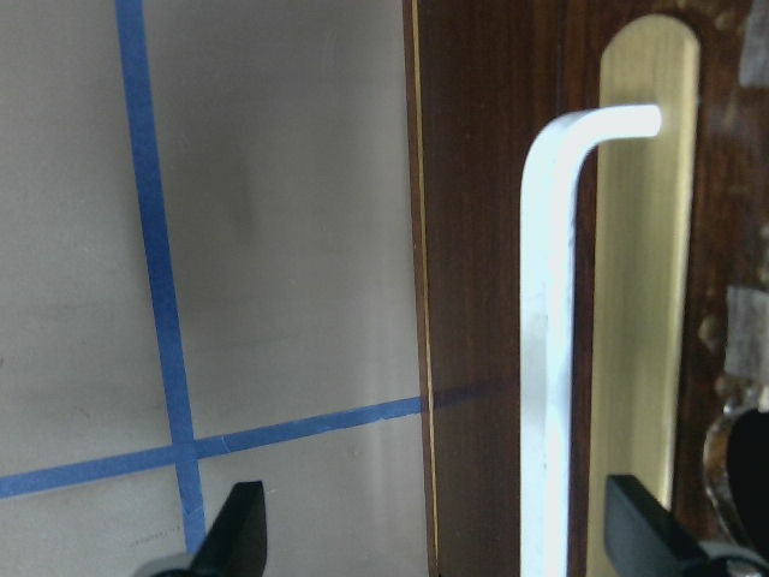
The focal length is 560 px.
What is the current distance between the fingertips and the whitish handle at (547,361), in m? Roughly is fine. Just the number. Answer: 0.05
